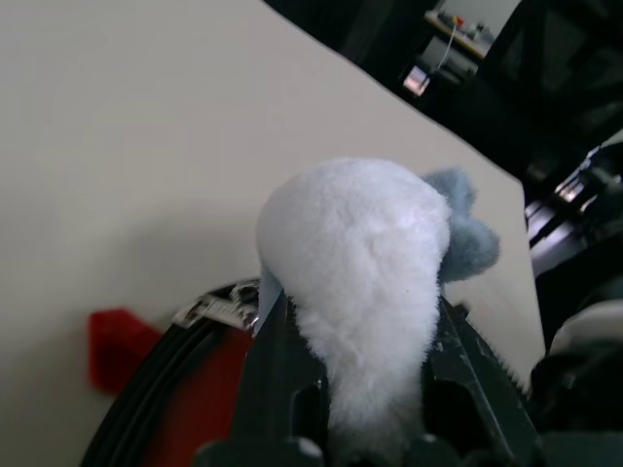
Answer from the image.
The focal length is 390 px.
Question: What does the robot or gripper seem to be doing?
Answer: It seems to be picking up or moving a soft plush object near a red and black zippered item.

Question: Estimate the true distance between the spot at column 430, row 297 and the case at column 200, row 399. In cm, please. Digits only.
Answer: 7.8

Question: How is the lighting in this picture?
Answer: Dim, with dark shadows

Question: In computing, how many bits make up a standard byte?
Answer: Eight bits

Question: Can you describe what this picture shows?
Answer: A fluffy white and grey plush object is at the gripper above a pale table, with a red and black zippered item beside it and a dark, cluttered room beyond.

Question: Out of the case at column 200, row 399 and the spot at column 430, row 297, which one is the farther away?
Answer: case at column 200, row 399

